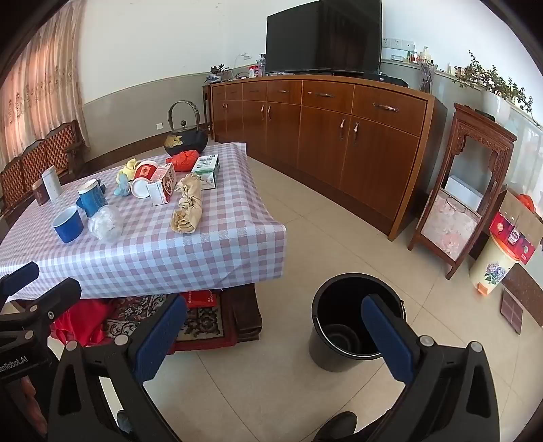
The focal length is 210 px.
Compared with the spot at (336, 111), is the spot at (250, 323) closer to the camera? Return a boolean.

true

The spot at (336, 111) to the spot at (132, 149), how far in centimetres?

about 260.2 cm

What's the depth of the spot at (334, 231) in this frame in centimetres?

about 104.2 cm

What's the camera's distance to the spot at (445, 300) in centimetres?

about 67.8 cm

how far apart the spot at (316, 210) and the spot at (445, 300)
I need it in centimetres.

about 85.9 cm

